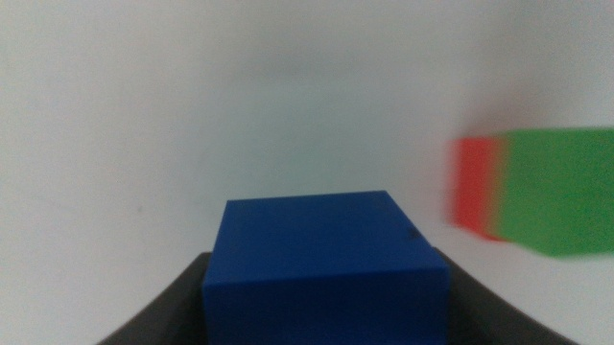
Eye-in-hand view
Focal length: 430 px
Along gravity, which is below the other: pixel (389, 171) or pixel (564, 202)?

Pixel (389, 171).

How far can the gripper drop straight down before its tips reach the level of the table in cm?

14.2 centimetres.

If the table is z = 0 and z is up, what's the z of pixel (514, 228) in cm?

6.3 centimetres.

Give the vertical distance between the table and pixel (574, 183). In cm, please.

8.7 centimetres.

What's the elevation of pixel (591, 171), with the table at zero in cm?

8.7 centimetres.

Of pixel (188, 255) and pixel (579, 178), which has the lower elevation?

Pixel (188, 255).

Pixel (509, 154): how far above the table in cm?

5.5 centimetres.

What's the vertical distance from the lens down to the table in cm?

25.5 centimetres.

